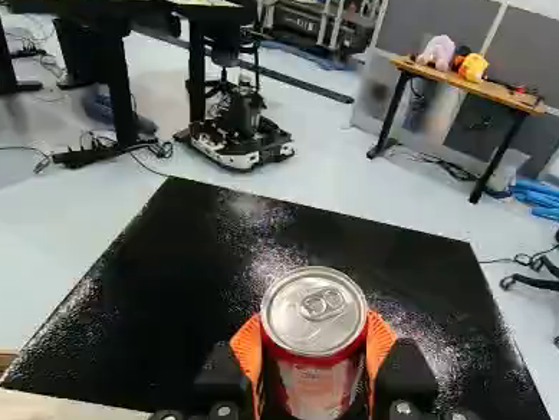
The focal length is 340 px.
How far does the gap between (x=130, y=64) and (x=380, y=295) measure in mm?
4065

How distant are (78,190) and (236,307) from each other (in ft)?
5.962

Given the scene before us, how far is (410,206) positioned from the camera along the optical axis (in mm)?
2322

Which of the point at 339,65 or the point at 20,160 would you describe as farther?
the point at 339,65

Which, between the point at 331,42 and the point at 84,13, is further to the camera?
the point at 331,42

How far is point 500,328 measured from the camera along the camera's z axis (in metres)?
0.366

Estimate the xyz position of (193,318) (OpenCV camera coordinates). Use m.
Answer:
(-0.082, 0.104, 0.323)

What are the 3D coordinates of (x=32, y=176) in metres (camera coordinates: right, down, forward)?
(-1.252, -0.156, 1.912)

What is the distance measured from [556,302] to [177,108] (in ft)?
9.761

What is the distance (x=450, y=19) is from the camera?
8.738 feet

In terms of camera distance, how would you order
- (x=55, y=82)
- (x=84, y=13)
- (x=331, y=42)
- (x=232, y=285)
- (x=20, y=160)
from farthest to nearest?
(x=331, y=42) > (x=55, y=82) > (x=20, y=160) > (x=84, y=13) > (x=232, y=285)

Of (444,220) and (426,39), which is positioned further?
(426,39)

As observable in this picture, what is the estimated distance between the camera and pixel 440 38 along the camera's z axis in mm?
2385

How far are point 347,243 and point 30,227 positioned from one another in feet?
5.313

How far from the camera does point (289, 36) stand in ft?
18.116

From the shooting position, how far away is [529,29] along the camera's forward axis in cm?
244.5

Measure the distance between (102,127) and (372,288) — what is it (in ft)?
8.434

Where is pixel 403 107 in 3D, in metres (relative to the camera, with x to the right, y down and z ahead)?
(1.068, -0.869, 3.061)

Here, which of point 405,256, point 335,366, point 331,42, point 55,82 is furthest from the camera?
point 331,42

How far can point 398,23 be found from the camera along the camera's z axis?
9.401 ft

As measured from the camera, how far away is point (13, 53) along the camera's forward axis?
11.056 ft

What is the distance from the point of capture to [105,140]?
7.169 feet

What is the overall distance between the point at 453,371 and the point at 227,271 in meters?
0.258
